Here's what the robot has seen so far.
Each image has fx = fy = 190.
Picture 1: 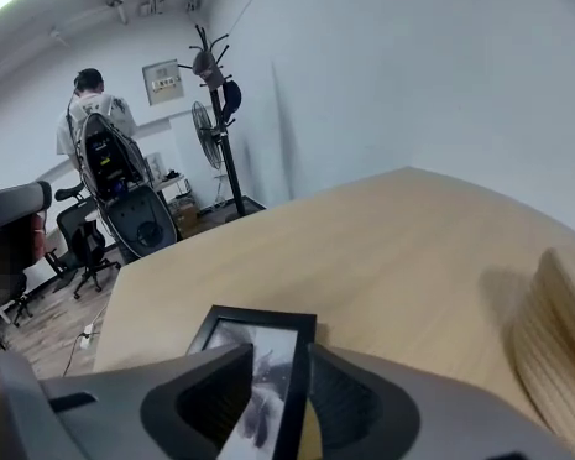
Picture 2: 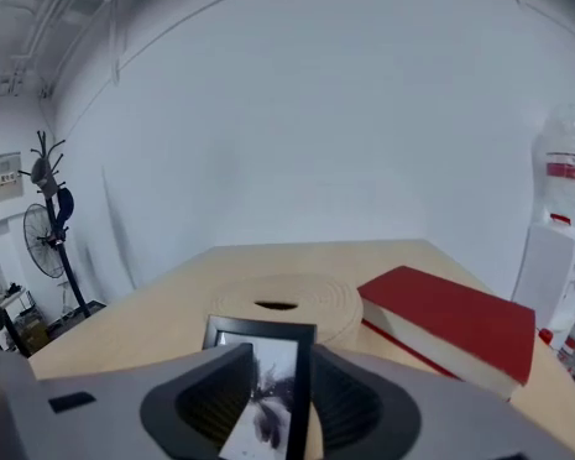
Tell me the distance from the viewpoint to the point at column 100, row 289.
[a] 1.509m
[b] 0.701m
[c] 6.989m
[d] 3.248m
[a]
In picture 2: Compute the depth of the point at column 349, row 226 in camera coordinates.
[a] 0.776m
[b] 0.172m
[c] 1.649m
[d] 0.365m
[a]
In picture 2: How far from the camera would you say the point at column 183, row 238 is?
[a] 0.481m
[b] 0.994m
[b]
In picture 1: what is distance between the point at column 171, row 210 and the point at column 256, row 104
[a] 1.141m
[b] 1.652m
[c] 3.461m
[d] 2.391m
[b]
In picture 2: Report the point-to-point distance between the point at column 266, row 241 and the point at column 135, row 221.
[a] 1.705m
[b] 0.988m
[b]
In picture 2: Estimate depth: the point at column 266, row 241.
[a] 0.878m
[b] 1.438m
[a]
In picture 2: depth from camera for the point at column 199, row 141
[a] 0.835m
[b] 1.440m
[a]
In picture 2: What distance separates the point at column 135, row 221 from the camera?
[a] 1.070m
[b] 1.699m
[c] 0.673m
[a]
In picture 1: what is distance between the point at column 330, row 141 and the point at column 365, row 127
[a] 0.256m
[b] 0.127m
[a]
